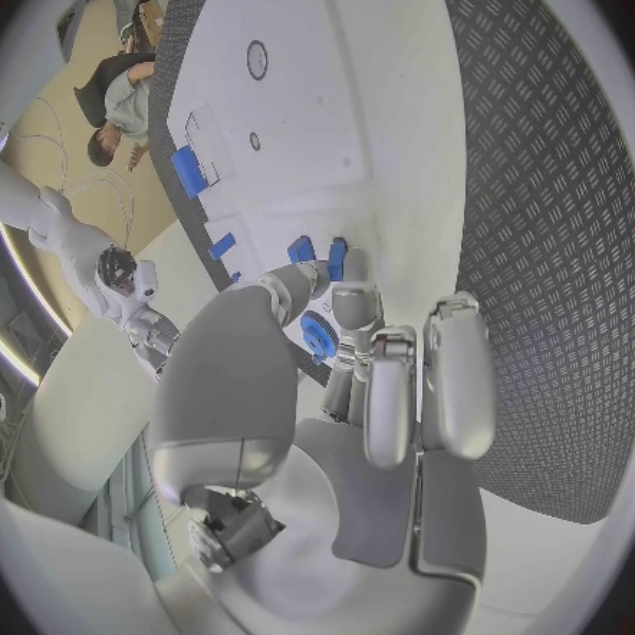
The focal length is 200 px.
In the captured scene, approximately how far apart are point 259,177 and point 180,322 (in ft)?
5.148

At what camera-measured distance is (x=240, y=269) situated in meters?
0.299

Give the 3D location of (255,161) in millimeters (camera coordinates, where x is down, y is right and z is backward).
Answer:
(-104, -52, -136)

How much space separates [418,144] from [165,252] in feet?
5.491

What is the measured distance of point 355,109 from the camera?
0.072 metres

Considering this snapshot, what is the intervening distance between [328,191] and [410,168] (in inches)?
2.18

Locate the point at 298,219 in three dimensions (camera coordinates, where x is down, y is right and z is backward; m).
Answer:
(-0.064, -0.016, -0.148)

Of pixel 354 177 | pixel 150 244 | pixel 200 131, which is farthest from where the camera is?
pixel 150 244

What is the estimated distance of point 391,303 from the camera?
141 millimetres

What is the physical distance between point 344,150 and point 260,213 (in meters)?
0.124

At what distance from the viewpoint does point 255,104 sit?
10.0cm

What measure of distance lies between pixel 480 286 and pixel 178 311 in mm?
1704

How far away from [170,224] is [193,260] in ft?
0.993

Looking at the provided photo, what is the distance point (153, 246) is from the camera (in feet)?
3.623

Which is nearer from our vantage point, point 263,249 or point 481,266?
point 481,266

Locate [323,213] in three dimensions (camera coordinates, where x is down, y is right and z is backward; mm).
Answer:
(-58, 5, -127)

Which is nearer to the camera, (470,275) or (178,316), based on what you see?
(470,275)

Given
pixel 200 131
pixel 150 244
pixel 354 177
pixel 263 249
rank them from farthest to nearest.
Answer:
pixel 150 244 > pixel 263 249 > pixel 200 131 > pixel 354 177

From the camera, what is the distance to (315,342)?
0.803ft

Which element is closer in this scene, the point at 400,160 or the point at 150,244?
the point at 400,160

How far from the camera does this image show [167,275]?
1.206m

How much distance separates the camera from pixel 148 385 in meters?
1.071

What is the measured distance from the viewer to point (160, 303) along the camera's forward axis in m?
1.190
